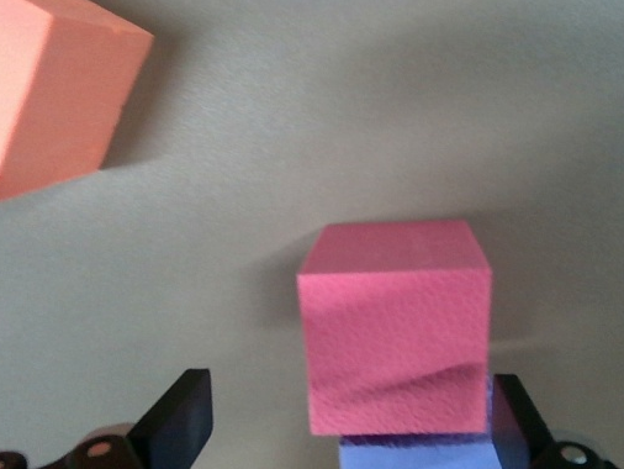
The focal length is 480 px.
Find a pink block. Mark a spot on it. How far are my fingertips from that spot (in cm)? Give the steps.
Where the fingertips would meet: at (352, 398), depth ≈ 16.4 cm
Pink block: at (396, 293), depth ≈ 15.1 cm
Forward = object depth − fingertip depth = 15.1 − 16.4 = -1.3 cm
Right of the fingertips ≈ 1.5 cm
Down from the fingertips ≈ -3.8 cm
Straight-line distance = √(forward² + right² + down²) = √((-1.3)² + 1.5² + (-3.8)²) = 4.3 cm
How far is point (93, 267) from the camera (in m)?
0.211
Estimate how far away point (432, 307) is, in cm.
15.2
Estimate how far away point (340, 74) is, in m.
0.190
